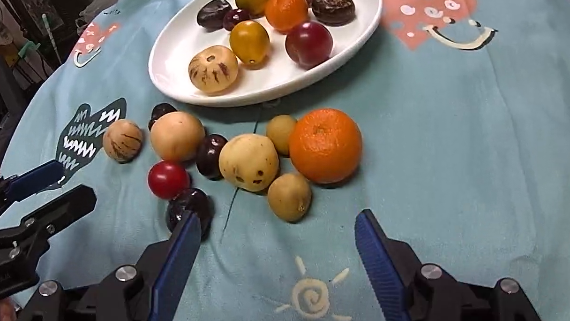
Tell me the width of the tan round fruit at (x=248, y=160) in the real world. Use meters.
It measures about 0.039 m.
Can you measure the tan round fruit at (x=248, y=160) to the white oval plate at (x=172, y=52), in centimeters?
That's roughly 20.8 cm.
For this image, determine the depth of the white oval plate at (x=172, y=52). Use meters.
Around 0.314 m.
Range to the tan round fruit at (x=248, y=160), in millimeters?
I'd say 180 mm.
